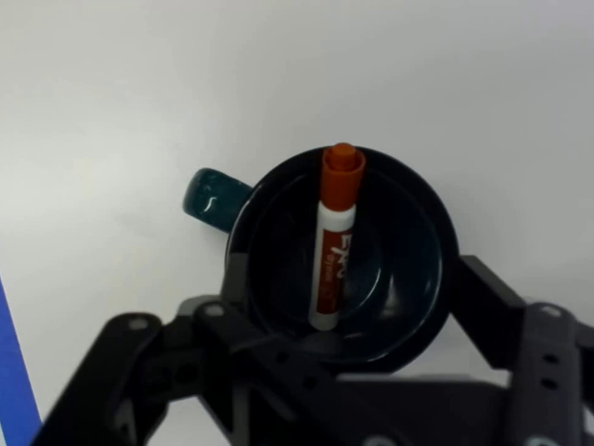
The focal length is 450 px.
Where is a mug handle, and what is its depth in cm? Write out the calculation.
Location: (215, 200)
Edge pixels: (203, 221), (227, 174)
Span in pixels = √((227 - 203)² + (221 - 174)²) = 53 px
True span ≈ 2.5 cm
Distance = focal length × true span / span in pixels = 450 × 2.5 / 53 = 21.2 cm
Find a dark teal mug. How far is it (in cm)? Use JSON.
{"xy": [416, 279], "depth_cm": 21.6}
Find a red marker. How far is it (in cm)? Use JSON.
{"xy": [334, 248], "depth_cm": 21.0}
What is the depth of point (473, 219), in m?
0.29
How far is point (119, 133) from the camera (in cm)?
28.5
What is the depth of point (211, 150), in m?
0.29
